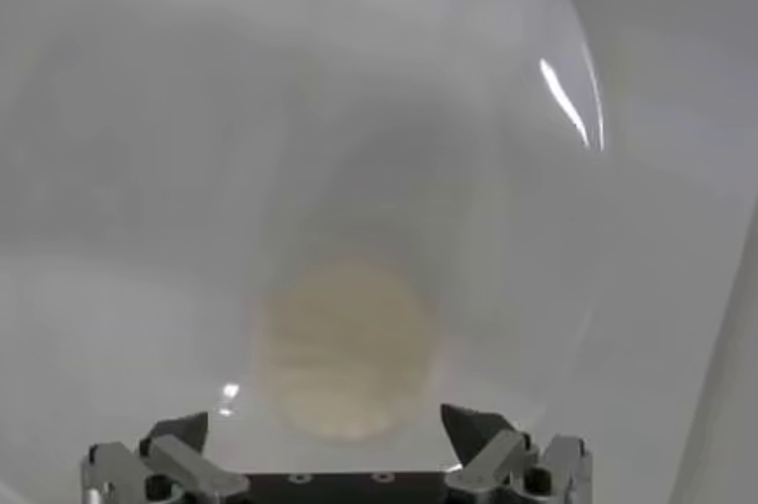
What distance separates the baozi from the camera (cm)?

27.0

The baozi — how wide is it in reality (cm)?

8.2

